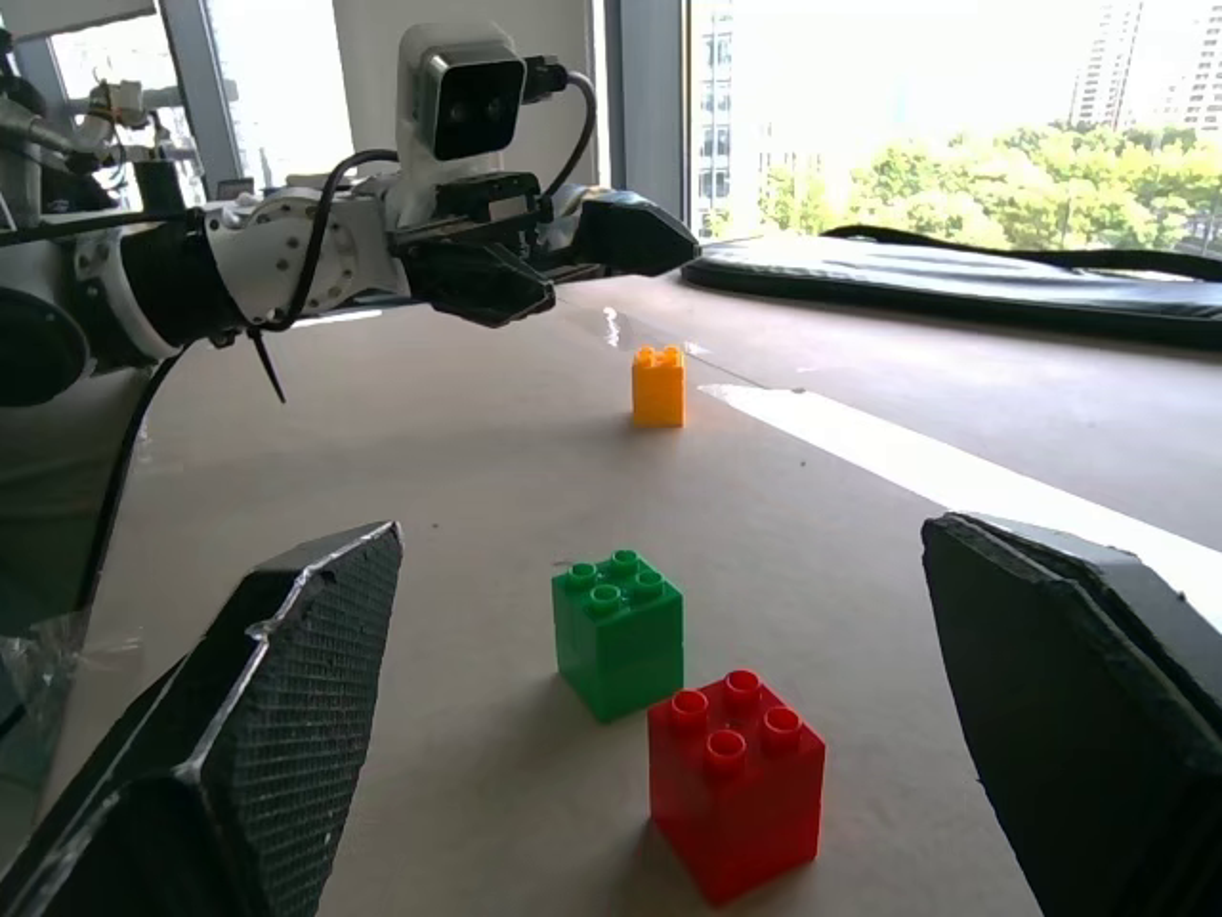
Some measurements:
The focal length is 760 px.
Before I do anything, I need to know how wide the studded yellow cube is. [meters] 0.030 metres
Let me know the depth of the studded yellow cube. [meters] 0.443 metres
